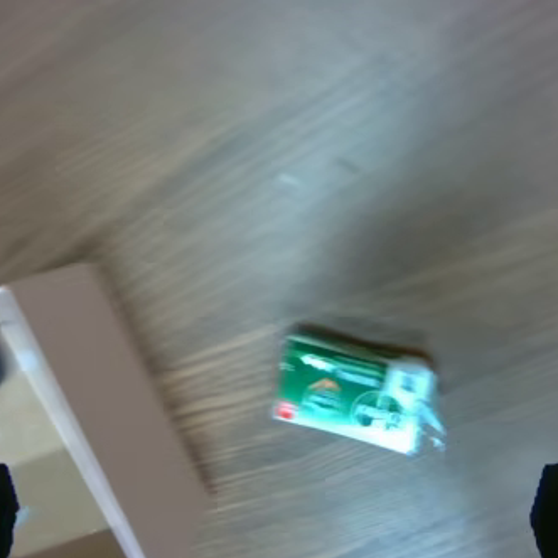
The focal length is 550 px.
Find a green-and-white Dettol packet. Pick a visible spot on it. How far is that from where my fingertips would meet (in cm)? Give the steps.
Where the fingertips would meet: pixel (265, 495), depth ≈ 9.5 cm
Green-and-white Dettol packet: pixel (356, 390), depth ≈ 31.9 cm
Ahead = object depth - fingertip depth = 31.9 - 9.5 = 22.4 cm
Right of the fingertips ≈ 5.2 cm
Down from the fingertips ≈ 2.1 cm
Distance = √(ahead² + right² + down²) = √(22.4² + 5.2² + 2.1²) = 23.1 cm
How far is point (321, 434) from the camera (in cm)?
36.1
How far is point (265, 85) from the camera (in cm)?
32.3
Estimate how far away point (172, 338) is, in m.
0.367
